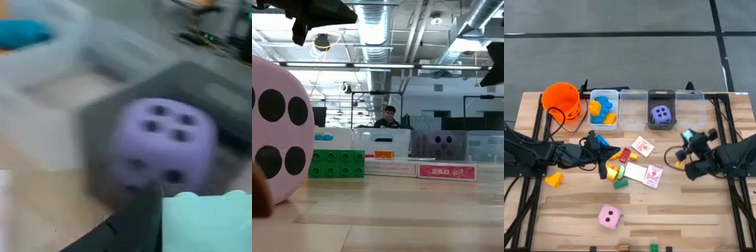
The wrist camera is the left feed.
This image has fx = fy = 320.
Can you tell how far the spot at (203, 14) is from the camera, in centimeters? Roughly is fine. The spot at (203, 14) appears at a camera distance of 332 centimeters.
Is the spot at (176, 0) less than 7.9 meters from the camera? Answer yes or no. yes
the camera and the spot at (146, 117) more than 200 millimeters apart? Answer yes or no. yes
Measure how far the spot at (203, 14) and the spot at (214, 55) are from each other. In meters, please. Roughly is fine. Straight-line distance, the spot at (203, 14) to the spot at (214, 55): 0.80 meters.
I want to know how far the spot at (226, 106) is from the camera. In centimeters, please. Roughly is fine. The spot at (226, 106) appears at a camera distance of 39 centimeters.
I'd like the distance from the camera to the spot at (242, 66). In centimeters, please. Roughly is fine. The camera is separated from the spot at (242, 66) by 266 centimeters.
